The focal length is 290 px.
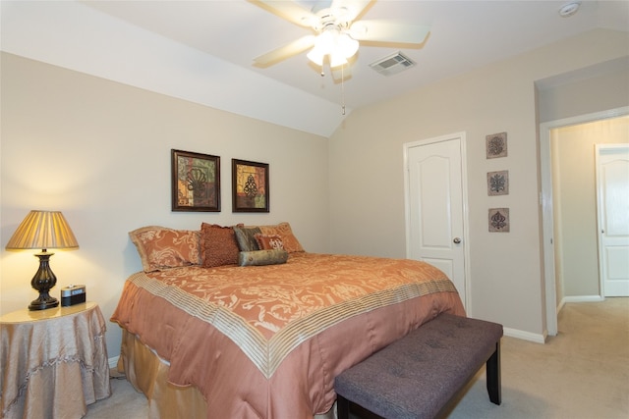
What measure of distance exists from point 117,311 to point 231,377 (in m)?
1.73

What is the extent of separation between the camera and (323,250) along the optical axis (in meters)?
4.46

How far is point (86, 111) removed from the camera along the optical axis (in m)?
2.45

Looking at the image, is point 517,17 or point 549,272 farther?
point 549,272

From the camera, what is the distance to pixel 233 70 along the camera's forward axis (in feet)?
9.94

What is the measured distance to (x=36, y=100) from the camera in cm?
223

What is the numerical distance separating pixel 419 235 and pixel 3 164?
12.7 feet

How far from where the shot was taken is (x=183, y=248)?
8.43 feet

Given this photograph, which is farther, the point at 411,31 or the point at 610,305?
the point at 610,305

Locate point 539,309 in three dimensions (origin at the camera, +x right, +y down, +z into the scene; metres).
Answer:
(2.12, 0.95, 2.78)

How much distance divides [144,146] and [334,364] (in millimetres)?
2566

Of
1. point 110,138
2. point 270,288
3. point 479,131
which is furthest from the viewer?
point 479,131

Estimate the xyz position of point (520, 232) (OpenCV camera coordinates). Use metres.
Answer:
(2.02, 0.22, 2.89)

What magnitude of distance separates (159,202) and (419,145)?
117 inches

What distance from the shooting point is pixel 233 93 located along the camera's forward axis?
3.26 meters

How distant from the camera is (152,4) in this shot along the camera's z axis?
2.10m

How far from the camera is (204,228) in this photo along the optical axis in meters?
2.72

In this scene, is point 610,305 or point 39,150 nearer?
point 39,150

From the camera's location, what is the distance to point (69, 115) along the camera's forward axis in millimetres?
2365

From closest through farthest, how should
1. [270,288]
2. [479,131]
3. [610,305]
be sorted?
[270,288] → [479,131] → [610,305]

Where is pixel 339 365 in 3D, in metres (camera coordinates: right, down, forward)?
(0.11, 0.70, 1.32)

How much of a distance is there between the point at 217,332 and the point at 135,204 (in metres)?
1.92

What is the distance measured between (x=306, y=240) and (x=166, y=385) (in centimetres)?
273
